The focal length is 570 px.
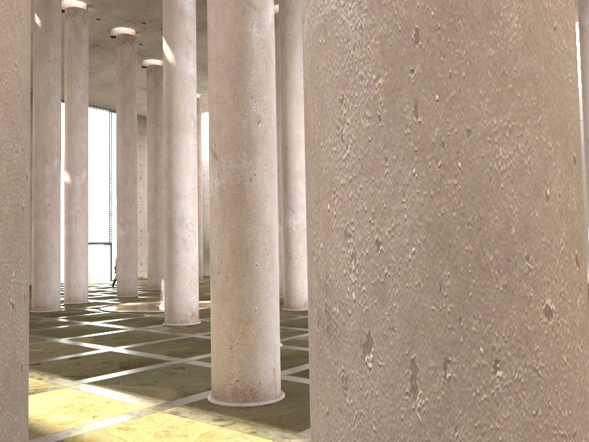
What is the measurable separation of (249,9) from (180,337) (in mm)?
6901

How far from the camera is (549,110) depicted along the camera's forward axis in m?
1.41

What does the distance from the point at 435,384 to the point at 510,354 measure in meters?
0.19

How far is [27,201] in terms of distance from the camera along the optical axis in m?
2.34

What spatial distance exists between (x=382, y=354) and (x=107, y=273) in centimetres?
3491

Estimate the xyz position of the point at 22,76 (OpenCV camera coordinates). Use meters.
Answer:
(-1.10, -0.58, 2.28)

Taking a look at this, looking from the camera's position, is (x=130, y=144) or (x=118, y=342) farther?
(x=130, y=144)

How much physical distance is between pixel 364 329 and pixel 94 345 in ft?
32.8

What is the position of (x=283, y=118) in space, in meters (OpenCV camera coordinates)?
(-0.30, -2.92, 16.25)

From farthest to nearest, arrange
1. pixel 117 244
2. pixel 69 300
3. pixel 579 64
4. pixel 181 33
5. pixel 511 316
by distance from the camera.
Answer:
pixel 579 64
pixel 117 244
pixel 69 300
pixel 181 33
pixel 511 316

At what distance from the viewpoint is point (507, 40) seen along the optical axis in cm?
138

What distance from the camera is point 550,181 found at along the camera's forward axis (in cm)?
140

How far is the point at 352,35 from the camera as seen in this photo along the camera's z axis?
1482 millimetres

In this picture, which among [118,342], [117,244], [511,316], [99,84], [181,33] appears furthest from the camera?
[99,84]

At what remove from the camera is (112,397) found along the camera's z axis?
6.63 m

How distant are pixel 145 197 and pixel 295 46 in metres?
22.8

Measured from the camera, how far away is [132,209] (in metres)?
22.1

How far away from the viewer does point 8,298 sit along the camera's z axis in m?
2.15

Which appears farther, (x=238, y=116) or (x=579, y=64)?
(x=579, y=64)

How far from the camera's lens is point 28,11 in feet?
7.78

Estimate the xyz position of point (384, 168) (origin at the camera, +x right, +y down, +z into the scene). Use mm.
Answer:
(222, -131, 1414)

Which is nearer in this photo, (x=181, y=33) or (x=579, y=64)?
(x=181, y=33)

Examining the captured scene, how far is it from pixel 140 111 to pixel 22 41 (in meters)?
34.9
